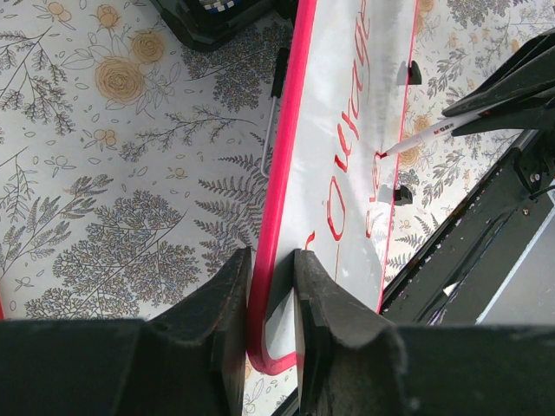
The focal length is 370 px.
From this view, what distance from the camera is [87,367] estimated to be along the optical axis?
32 mm

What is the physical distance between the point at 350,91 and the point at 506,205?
0.44 metres

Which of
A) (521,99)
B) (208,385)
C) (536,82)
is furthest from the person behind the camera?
(521,99)

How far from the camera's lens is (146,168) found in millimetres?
328

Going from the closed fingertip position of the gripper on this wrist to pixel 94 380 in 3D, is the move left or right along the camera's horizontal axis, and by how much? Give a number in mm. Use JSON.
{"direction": "left", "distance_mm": 16}

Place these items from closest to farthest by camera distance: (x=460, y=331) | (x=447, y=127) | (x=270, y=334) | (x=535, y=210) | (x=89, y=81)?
(x=460, y=331)
(x=270, y=334)
(x=447, y=127)
(x=89, y=81)
(x=535, y=210)

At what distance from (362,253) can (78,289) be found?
228 mm

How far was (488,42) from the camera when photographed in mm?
539

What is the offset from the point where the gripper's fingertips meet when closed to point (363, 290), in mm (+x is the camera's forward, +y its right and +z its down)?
(138, 67, 44)

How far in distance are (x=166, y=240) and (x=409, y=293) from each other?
0.962 ft

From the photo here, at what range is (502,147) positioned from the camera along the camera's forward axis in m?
0.54

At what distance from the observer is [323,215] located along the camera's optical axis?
177mm

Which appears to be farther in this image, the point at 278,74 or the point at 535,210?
the point at 535,210

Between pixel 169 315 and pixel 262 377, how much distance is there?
1.039ft

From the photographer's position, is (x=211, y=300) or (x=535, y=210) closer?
(x=211, y=300)

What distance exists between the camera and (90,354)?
33 millimetres

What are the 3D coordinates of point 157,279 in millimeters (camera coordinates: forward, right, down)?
(327, -105, 63)

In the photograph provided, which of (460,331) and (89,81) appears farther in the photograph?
(89,81)

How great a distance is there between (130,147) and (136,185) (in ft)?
0.11

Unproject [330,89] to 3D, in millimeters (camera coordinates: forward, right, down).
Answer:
(170, 24, -54)

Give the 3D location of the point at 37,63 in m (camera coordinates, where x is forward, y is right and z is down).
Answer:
(0.299, -0.192, -0.116)

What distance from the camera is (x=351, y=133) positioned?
21.5cm

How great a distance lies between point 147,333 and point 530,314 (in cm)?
65.1

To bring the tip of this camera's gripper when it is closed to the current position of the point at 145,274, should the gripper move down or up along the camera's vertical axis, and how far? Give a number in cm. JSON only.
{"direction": "down", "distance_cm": 3.7}

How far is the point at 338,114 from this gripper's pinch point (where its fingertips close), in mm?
82

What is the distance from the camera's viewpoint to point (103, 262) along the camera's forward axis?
31.0cm

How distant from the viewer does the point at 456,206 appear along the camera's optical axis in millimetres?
491
